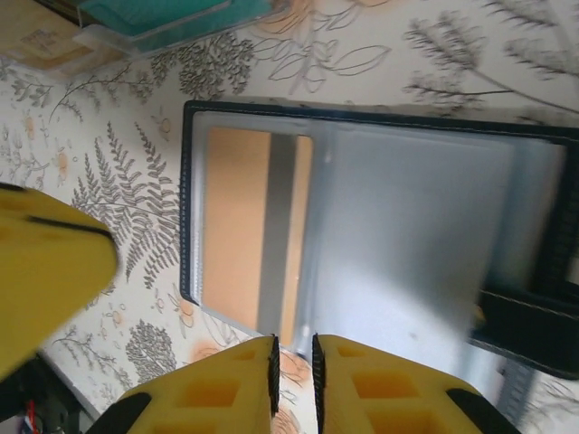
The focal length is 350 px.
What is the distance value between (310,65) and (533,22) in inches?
2.78

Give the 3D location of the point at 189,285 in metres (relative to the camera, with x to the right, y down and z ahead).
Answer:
(-0.054, 0.036, 0.186)

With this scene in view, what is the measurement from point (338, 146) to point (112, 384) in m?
0.257

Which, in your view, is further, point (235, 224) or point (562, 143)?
point (235, 224)

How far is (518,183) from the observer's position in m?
0.094

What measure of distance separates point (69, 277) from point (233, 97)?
0.101 m

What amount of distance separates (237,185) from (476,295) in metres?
0.098

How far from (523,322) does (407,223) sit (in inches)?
1.62

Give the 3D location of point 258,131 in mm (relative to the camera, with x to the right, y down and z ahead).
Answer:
(-14, -34, 142)

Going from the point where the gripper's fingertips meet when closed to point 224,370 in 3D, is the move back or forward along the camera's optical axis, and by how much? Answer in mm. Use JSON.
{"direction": "back", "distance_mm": 22}

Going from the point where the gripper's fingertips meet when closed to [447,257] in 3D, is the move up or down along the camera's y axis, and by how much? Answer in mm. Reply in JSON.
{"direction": "up", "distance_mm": 23}

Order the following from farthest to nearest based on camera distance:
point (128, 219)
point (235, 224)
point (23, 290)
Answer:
point (128, 219) → point (235, 224) → point (23, 290)

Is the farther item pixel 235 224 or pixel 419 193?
pixel 235 224

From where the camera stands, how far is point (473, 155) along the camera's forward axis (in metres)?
0.100

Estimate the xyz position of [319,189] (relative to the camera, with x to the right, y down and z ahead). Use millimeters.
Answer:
(10, -10, 129)

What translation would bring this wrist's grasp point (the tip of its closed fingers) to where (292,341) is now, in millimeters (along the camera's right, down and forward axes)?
(-1, 17, 55)

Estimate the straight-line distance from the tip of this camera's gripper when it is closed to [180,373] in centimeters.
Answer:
3.4

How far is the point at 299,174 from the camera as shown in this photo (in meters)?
0.133

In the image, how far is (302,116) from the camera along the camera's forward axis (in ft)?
0.443

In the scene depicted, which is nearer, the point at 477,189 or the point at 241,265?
the point at 477,189

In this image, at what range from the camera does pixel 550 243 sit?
0.307ft

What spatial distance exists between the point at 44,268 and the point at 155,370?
167mm

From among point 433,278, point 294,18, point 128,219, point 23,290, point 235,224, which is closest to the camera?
point 23,290

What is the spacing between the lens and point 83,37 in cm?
18.0

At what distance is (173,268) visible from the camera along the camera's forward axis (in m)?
0.200

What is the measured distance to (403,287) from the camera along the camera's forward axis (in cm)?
11.6

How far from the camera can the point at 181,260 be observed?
0.189 meters
